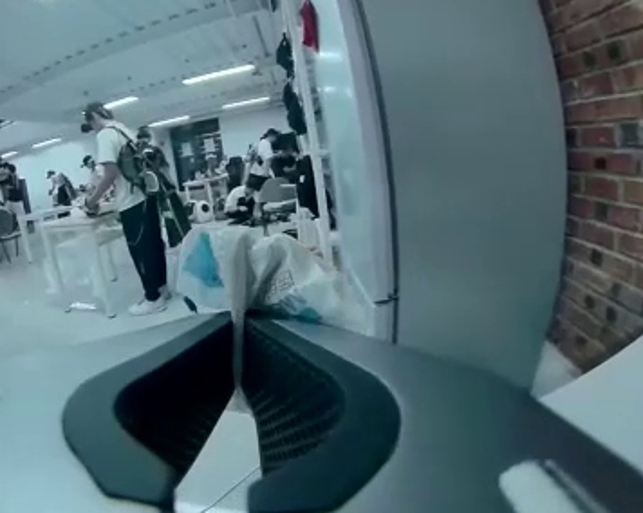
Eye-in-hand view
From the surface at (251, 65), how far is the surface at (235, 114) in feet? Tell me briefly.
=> Just about 2.7 feet.
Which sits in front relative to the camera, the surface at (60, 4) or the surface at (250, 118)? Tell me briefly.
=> Looks like the surface at (60, 4).
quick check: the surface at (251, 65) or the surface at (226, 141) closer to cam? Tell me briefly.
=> The surface at (251, 65) is closer.
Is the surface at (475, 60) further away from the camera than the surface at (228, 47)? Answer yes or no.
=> No.
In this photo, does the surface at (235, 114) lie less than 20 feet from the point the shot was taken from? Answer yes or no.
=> Yes.
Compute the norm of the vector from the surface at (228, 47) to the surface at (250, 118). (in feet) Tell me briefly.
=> It comes to 3.7 feet.
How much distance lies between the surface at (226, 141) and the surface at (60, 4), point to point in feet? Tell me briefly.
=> About 9.6 feet apart.
